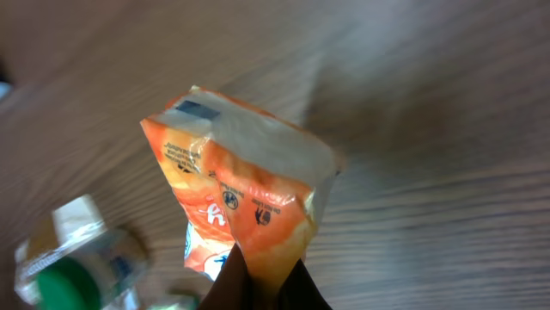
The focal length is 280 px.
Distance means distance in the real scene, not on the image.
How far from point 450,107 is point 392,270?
129mm

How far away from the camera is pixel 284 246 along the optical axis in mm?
66

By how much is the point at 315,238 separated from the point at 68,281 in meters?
0.223

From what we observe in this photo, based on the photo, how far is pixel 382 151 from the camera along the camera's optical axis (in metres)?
0.194

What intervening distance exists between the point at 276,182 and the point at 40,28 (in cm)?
35.3

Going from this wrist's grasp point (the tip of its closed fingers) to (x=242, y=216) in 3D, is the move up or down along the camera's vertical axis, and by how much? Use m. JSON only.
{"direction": "up", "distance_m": 0.020}

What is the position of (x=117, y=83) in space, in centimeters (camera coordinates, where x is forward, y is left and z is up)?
(26.6, 14.9, 6.8)

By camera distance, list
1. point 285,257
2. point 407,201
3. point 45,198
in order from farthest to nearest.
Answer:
point 45,198 → point 407,201 → point 285,257

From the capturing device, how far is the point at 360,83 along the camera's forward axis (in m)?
0.187

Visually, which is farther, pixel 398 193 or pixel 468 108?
pixel 398 193

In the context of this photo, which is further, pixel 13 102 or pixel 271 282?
pixel 13 102

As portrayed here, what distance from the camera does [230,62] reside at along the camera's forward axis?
217 millimetres

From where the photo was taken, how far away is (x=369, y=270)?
22.3cm

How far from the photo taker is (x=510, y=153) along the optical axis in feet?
0.546

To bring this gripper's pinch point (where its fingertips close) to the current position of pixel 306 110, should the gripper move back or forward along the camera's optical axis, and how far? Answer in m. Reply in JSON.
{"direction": "forward", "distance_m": 0.111}

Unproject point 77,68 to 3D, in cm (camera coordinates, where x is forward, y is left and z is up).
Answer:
(28.0, 19.8, 8.7)

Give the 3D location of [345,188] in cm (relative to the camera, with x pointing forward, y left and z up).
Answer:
(21.1, -5.5, -2.6)

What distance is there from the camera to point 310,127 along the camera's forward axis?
0.208 m

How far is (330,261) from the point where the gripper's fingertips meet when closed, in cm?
15.7

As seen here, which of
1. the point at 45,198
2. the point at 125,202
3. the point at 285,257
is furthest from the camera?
the point at 45,198

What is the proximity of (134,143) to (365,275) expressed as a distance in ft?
0.808

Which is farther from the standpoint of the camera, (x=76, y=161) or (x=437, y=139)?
(x=76, y=161)

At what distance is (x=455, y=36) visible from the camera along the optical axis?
0.161m

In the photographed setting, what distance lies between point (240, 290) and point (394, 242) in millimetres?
179

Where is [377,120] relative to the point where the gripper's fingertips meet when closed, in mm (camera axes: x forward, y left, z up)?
(95, -72, 57)

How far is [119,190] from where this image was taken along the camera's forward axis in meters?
0.309

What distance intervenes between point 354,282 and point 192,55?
0.231m
